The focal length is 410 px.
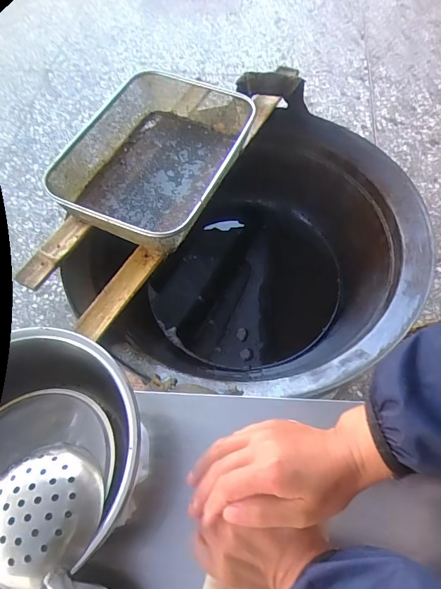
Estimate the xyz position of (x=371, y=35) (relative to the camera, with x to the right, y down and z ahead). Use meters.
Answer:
(0.762, -1.302, 2.042)

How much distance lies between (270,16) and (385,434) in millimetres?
2514

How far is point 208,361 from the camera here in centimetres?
75.7

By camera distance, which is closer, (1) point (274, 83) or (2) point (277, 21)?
(1) point (274, 83)

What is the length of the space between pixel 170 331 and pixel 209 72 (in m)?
1.760

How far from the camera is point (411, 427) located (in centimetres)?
27.7

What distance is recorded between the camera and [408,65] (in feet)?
6.285

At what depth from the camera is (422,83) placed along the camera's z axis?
186.7cm

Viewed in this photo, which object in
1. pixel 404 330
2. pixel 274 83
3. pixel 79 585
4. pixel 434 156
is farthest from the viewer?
pixel 434 156

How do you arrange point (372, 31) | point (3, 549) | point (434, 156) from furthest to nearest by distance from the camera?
1. point (372, 31)
2. point (434, 156)
3. point (3, 549)

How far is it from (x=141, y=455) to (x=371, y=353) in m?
0.341

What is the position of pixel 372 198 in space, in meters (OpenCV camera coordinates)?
(0.284, -0.179, 0.758)

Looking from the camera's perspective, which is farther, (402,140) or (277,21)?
(277,21)

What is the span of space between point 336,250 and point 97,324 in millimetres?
492

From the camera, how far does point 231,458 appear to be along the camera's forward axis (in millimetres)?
318

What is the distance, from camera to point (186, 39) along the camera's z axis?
2.204 m

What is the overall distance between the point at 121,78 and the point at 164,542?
2192 mm

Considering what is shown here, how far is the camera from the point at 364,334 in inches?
24.18

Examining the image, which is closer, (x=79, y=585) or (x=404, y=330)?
(x=79, y=585)

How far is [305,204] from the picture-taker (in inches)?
33.95

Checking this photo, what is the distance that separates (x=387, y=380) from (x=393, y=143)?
1.670m

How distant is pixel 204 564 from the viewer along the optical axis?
0.321m

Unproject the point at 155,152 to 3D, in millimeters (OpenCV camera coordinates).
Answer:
(-123, -267, 766)
